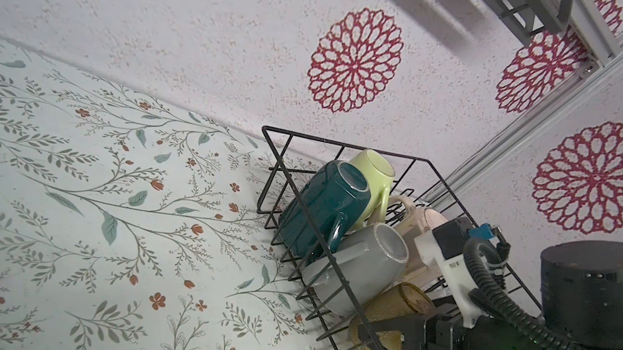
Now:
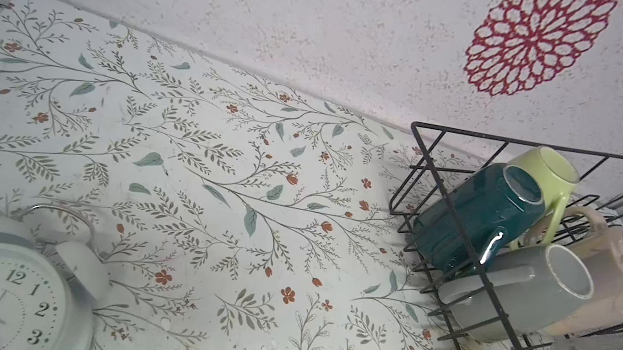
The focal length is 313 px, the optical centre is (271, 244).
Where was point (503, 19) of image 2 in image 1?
[330, 48]
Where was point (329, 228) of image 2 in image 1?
[199, 230]
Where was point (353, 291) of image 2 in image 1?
[228, 289]
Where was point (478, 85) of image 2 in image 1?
[321, 102]
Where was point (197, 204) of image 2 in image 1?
[39, 214]
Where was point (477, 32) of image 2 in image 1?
[313, 57]
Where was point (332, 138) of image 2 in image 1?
[198, 146]
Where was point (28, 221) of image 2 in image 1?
out of view
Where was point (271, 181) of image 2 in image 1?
[133, 188]
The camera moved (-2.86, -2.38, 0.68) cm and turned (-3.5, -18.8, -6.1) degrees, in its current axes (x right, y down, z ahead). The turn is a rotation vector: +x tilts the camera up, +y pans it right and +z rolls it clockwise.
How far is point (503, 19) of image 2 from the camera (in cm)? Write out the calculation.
Match in image 1: (330, 48)
Lens distortion: small, but non-square pixels can throw off triangulation
Depth by eye ≈ 43.4 cm
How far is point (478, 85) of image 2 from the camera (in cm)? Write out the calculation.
Match in image 1: (321, 102)
Lens distortion: small, but non-square pixels can throw off triangulation
Depth by eye ≈ 51.1 cm
